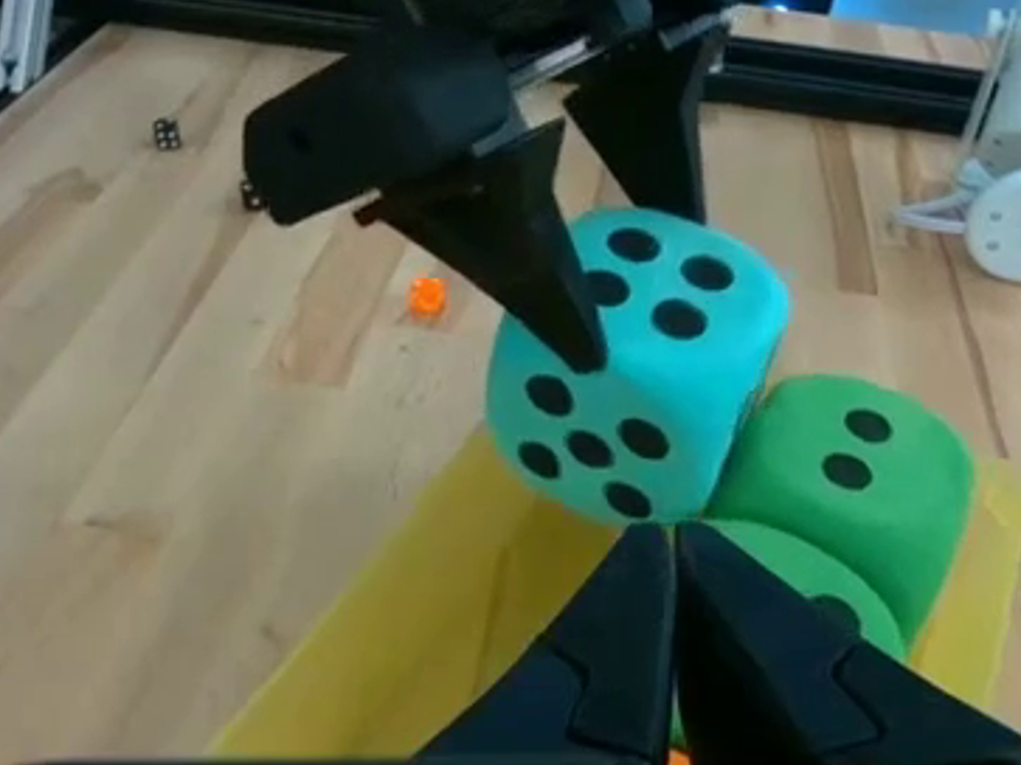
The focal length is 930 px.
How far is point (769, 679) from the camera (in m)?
0.07
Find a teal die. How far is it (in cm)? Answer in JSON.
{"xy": [617, 434], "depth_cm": 28.5}
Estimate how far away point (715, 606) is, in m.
0.08
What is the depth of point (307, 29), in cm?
65.4
